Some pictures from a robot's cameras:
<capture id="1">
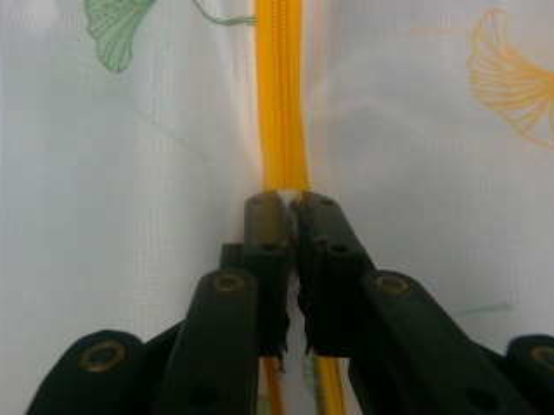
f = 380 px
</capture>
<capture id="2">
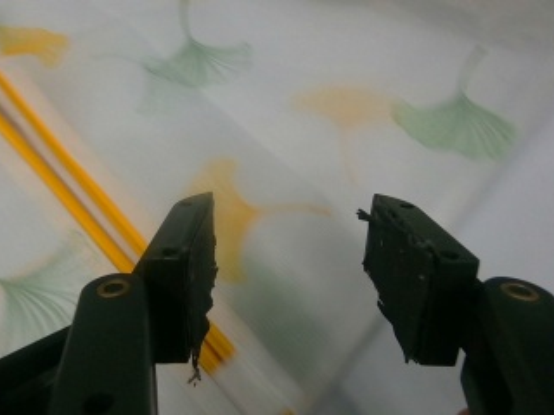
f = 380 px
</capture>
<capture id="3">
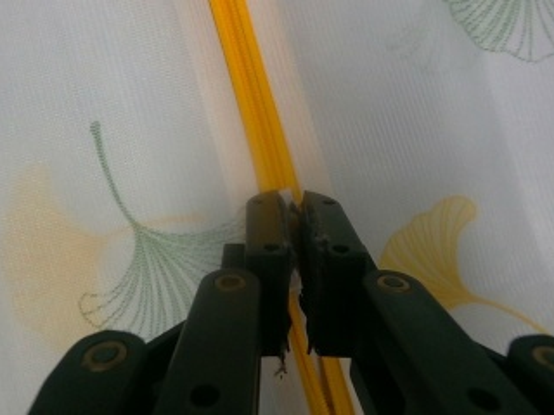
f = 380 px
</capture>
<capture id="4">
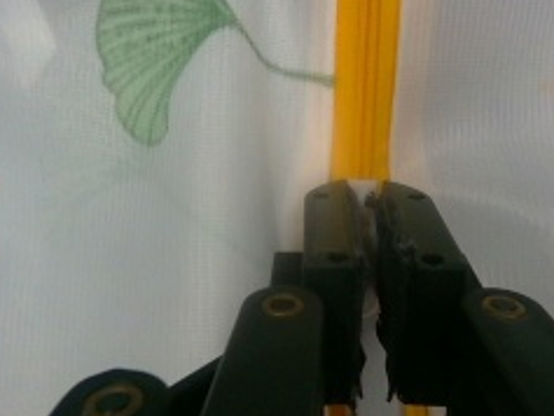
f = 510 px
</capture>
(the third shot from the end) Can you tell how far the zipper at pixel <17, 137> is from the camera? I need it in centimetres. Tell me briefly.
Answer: It's 17.1 cm away.
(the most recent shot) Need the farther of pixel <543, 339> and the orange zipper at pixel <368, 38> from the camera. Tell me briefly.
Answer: That would be the orange zipper at pixel <368, 38>.
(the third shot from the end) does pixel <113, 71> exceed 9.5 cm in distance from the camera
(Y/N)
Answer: Y
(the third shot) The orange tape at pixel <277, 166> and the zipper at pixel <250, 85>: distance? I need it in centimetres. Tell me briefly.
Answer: Roughly 2.6 cm.
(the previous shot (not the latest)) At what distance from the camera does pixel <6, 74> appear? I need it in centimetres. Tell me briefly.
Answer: 10.6 cm from the camera.
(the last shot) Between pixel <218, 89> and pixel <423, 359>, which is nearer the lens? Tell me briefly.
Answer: That's pixel <423, 359>.
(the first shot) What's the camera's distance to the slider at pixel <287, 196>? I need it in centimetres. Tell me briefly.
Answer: 10.4 cm from the camera.
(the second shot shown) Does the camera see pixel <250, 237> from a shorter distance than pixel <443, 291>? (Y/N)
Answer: N
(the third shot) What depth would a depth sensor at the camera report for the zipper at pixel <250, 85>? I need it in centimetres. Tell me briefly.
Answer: The depth is 11.4 cm.
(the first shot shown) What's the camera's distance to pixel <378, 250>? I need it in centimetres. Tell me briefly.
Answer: It's 11.9 cm away.
